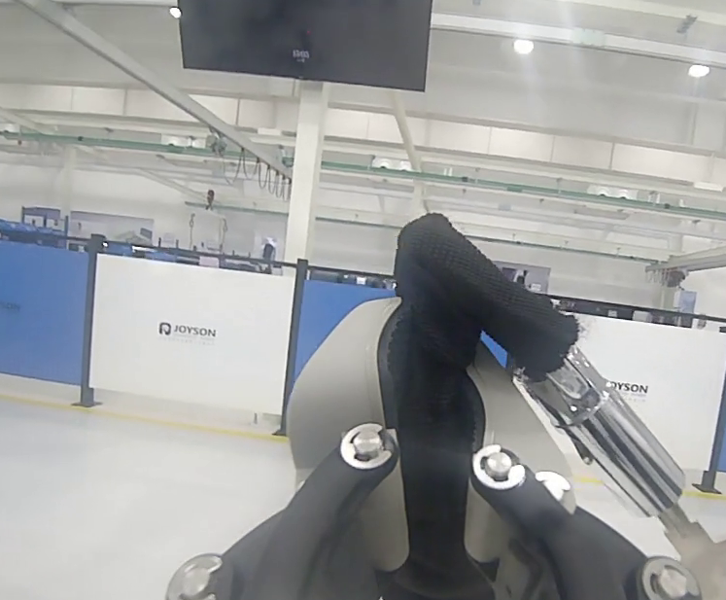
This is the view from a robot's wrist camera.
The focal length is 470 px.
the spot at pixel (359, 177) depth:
5.56 m
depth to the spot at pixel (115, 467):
2.44 m
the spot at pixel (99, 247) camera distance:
3.47 m
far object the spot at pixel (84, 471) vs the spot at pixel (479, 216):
the spot at pixel (479, 216)
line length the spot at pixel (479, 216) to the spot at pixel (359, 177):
1.49 m
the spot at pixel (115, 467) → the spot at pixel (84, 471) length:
0.13 m
